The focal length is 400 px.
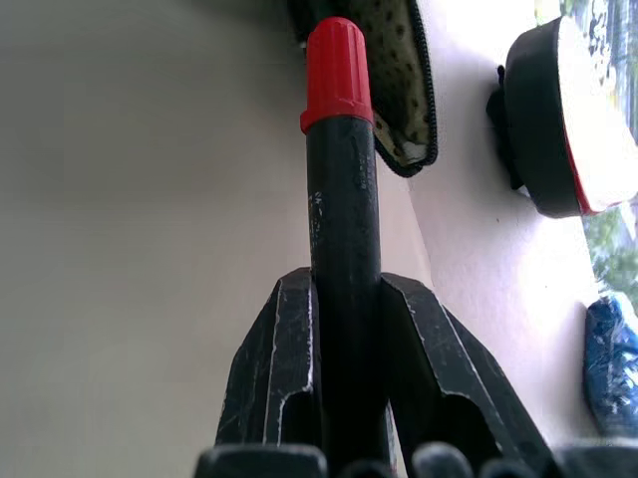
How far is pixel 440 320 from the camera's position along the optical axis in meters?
0.069

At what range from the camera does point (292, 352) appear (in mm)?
62

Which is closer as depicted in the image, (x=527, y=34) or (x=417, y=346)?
(x=417, y=346)

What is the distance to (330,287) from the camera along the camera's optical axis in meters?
0.085

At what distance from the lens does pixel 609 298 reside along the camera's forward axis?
1.657 feet

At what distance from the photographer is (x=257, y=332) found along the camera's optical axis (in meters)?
0.069

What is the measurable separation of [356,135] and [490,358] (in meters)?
0.057

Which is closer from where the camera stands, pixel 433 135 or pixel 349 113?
pixel 349 113

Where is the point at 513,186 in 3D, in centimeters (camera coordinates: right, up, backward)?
(22.0, 5.8, -43.1)

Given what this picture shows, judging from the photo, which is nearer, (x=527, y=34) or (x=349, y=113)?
(x=349, y=113)

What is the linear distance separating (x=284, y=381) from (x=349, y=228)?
4.0 cm

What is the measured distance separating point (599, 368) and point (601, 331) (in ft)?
0.178

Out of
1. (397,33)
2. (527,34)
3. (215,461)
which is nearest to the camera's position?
(215,461)

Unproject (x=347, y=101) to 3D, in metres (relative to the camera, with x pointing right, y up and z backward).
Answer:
(0.008, 0.033, -0.095)

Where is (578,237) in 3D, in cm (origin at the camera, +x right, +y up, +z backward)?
(38.9, 0.2, -57.2)

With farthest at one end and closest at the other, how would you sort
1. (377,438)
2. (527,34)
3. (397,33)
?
(527,34) > (397,33) > (377,438)

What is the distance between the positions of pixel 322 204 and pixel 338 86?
0.100ft

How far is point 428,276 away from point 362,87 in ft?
0.696

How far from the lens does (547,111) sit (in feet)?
1.154

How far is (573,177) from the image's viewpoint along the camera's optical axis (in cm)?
36.3

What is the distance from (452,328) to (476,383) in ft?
0.035

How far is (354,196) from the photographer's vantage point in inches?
3.56

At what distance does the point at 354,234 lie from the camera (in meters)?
0.088
